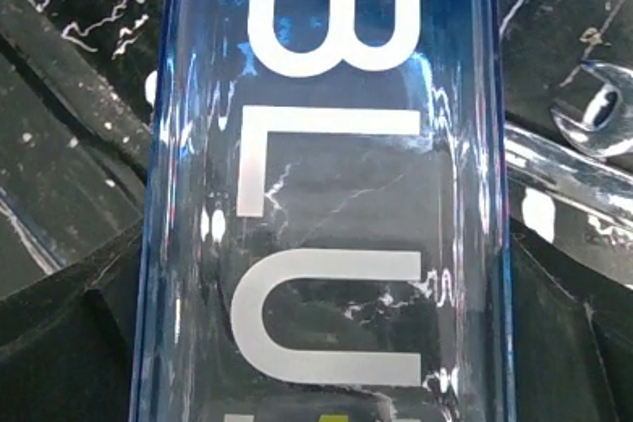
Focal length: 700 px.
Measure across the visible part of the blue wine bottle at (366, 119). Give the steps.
Actual span: about 5.8 cm
Edge pixels: (156, 119), (502, 119)
Apparent span = 502 - 156 = 346 px
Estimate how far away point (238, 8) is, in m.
0.121
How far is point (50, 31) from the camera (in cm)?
33.7
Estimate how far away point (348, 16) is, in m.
0.121
